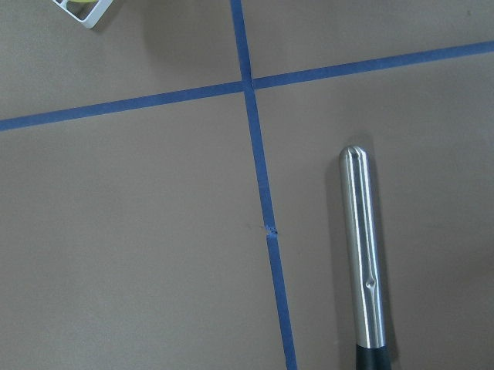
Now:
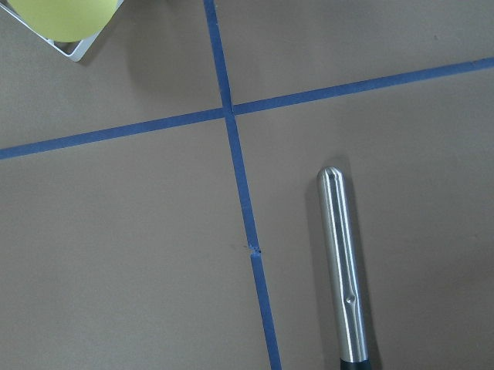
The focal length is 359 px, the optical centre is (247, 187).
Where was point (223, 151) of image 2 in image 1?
[241, 127]
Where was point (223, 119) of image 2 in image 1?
[242, 93]
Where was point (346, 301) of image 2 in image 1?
[366, 285]
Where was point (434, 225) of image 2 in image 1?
[459, 210]
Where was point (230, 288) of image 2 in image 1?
[244, 269]
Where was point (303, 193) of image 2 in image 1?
[324, 173]
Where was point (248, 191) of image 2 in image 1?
[266, 169]
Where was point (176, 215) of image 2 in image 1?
[190, 192]
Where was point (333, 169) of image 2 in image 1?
[357, 149]
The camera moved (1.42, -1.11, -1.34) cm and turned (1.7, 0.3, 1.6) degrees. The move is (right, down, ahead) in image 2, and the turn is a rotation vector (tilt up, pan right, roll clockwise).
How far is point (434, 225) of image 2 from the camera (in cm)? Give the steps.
Match in image 1: (459, 210)
Lens distortion: small
Without the rotation = (459, 210) rotated by (-1.7, -0.3, -1.6) degrees = (458, 215)
Shift in x = 458 - 434 = 24 px
Pixels from centre = 458 - 247 = 211 px
Depth = (focal length * move right - pixels from centre * move ahead) / shift = (359 * 1.42 - 211 * (-1.34)) / 24 = (509.78 - (-282.74)) / 24 = 792.52 / 24 = 33.0 cm
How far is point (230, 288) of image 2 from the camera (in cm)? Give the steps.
Match in image 1: (244, 269)
Lens distortion: small
Without the rotation = (244, 269) rotated by (-1.7, -0.3, -1.6) degrees = (245, 280)
Shift in x = 245 - 230 = 15 px
Pixels from centre = 245 - 247 = -2 px
Depth = (focal length * move right - pixels from centre * move ahead) / shift = (359 * 1.42 - (-2) * (-1.34)) / 15 = (509.78 - 2.68) / 15 = 507.1 / 15 = 33.8 cm
